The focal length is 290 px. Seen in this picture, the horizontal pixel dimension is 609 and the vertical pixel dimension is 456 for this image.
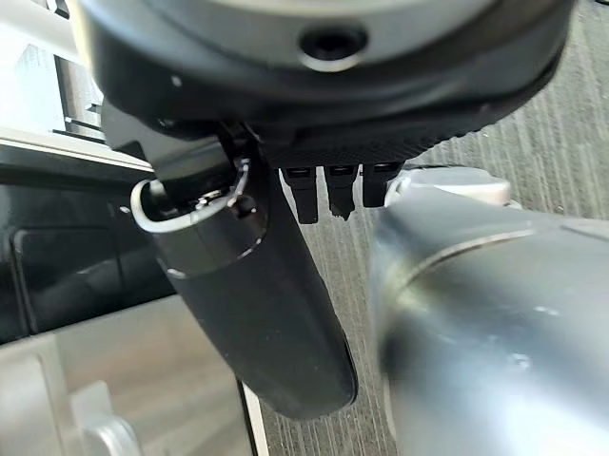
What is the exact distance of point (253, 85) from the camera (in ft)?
0.15

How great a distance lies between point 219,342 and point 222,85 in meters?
0.07

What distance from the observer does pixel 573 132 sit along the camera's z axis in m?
0.52

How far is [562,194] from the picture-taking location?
1.728 feet

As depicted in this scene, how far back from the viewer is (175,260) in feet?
0.22

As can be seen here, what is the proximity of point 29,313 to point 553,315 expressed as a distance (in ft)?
0.92

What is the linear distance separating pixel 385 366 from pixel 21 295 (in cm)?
24.0

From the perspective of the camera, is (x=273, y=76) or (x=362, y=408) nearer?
(x=273, y=76)

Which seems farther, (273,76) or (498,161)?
(498,161)

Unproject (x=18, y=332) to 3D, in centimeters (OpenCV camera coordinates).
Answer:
(-18.6, 6.1, 18.7)

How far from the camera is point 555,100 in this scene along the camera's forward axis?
522 mm

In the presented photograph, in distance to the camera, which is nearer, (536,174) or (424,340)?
(424,340)

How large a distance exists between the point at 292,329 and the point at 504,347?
5.8cm

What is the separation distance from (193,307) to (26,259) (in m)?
0.21

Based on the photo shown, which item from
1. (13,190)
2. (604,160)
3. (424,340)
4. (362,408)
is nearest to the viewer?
(424,340)

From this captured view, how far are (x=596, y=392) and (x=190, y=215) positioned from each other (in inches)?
3.79

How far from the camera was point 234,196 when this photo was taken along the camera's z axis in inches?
2.47

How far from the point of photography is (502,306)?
85 millimetres

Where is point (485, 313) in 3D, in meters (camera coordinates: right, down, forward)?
(0.055, 0.023, 0.087)

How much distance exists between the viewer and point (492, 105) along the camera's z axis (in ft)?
0.17

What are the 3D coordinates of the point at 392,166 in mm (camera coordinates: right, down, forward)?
(32, -25, 101)

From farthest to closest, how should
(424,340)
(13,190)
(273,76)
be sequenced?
(13,190), (424,340), (273,76)

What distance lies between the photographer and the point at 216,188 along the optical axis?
68 millimetres
